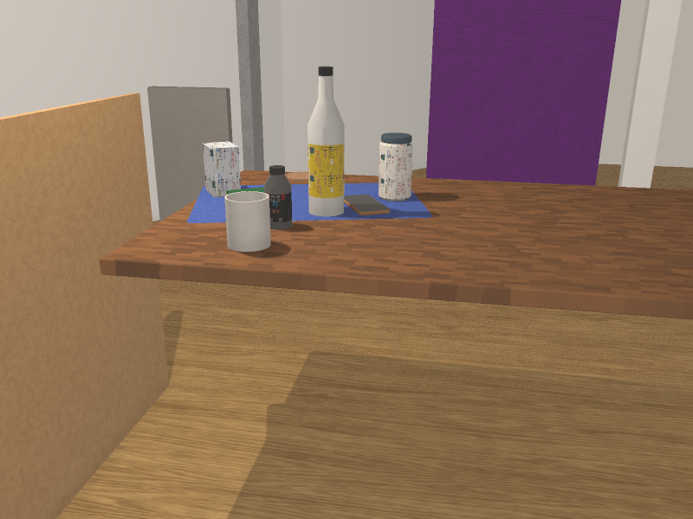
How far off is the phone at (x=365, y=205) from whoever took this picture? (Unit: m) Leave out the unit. 1.41
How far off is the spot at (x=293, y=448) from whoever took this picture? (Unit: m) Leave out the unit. 1.79
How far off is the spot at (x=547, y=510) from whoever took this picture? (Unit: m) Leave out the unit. 1.56
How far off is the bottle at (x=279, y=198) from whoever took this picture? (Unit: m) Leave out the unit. 1.24
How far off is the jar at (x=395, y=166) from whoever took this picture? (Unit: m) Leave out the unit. 1.44
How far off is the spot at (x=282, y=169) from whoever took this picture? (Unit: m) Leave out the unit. 1.24
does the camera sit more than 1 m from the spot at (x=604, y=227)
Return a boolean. True
